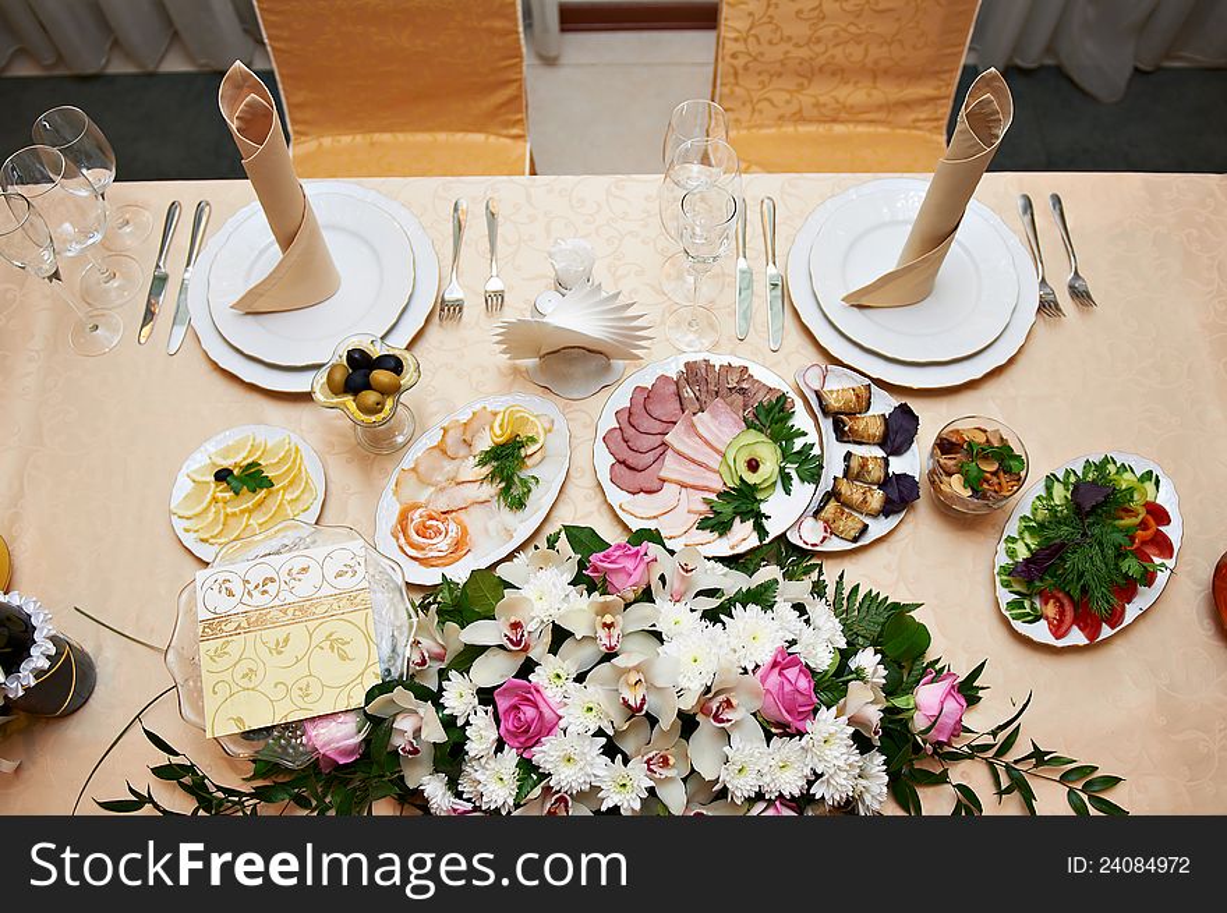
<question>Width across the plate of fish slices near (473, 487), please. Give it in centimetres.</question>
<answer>Somewhere near 15.6cm.</answer>
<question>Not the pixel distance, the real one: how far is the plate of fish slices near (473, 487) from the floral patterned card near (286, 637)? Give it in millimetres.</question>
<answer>My estimate is 272mm.</answer>
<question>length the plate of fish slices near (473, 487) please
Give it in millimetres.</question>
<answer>I make the plate of fish slices near (473, 487) about 233mm.</answer>
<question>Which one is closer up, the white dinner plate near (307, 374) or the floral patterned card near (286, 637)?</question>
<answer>The floral patterned card is nearer.</answer>
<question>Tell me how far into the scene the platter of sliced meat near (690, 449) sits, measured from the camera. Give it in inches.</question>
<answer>Roughly 53.7in from the viewpoint.</answer>
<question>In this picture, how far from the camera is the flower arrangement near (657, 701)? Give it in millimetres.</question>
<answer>I'd say 1114mm.</answer>
